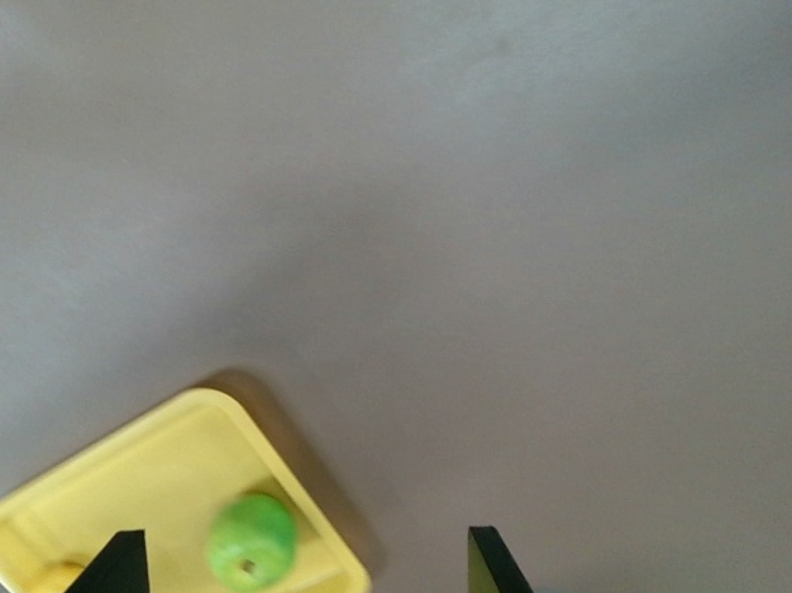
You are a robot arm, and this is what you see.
- the apple width across (inches): 3.2
- lens-to-tray distance (inches): 20.5
